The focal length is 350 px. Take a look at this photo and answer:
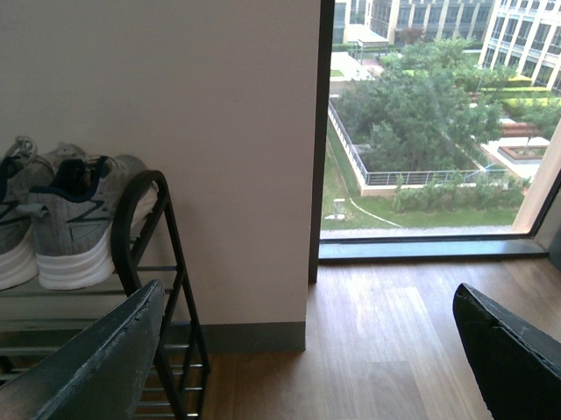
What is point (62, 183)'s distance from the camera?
0.384 m

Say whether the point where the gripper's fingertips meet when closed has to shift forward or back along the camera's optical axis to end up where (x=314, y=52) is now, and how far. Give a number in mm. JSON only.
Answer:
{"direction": "forward", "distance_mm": 390}

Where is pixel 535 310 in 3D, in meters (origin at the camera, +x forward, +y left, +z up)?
(0.993, -0.731, -0.276)

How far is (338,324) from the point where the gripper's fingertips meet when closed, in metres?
0.913

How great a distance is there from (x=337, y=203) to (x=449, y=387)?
21.45 inches

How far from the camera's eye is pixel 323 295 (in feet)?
3.420

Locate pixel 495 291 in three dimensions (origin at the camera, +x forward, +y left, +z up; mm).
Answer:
(1043, -648, -234)

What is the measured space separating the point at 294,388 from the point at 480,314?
0.822m

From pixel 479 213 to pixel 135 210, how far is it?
1.060 m

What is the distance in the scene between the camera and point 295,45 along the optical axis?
1.581 ft

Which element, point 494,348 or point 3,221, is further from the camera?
point 3,221

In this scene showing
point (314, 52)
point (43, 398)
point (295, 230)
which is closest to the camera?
point (43, 398)

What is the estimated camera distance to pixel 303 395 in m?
0.800

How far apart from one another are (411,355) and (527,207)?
2.089 feet

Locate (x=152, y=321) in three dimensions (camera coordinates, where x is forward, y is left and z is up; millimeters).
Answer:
(90, 33, -28)

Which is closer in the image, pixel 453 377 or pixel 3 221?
pixel 3 221

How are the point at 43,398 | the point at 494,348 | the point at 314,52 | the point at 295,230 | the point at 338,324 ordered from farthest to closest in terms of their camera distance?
the point at 338,324, the point at 295,230, the point at 314,52, the point at 494,348, the point at 43,398

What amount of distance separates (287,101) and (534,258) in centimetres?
109.9

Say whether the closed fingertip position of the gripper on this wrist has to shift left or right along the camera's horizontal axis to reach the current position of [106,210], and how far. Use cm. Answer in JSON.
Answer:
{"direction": "left", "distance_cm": 20.0}

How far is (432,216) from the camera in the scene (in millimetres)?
1095

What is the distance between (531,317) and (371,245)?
19.10 inches

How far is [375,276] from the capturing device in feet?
3.599

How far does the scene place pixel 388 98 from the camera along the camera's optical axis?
2.871ft

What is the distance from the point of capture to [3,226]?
0.365 meters

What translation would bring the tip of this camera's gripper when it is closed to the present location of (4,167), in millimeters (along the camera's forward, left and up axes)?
(286, 317, 75)

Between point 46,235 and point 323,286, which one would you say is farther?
point 323,286

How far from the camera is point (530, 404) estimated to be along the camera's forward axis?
0.072 metres
